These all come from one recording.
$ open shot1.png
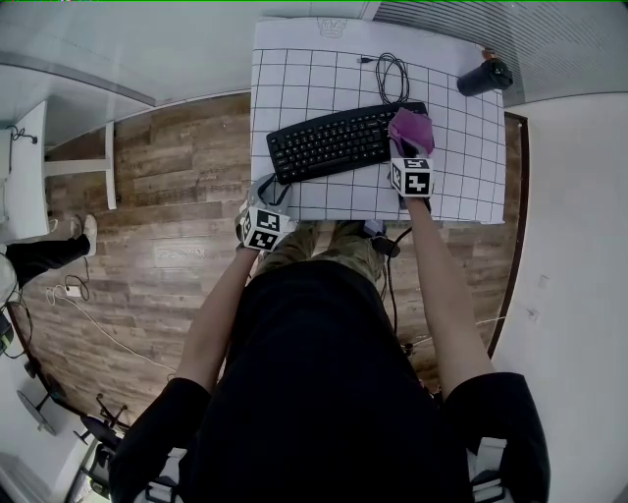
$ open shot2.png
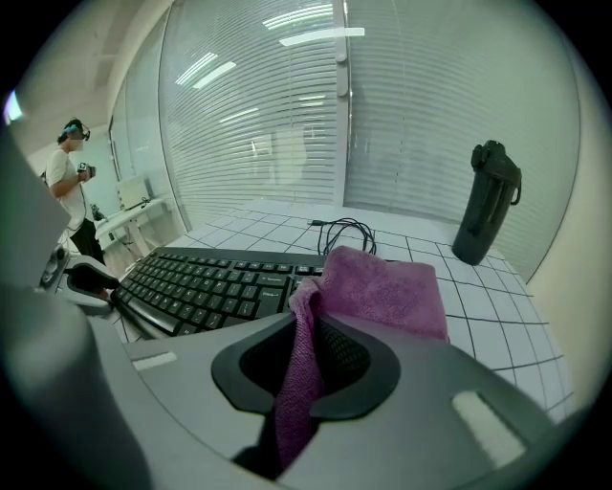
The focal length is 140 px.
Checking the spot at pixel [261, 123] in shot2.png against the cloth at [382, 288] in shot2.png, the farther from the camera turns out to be the spot at pixel [261, 123] in shot2.png.
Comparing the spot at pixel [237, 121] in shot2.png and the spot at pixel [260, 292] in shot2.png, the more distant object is the spot at pixel [237, 121] in shot2.png.
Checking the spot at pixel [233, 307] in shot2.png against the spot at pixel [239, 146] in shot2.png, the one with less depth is the spot at pixel [233, 307] in shot2.png.
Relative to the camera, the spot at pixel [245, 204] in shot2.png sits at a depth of 19 inches.
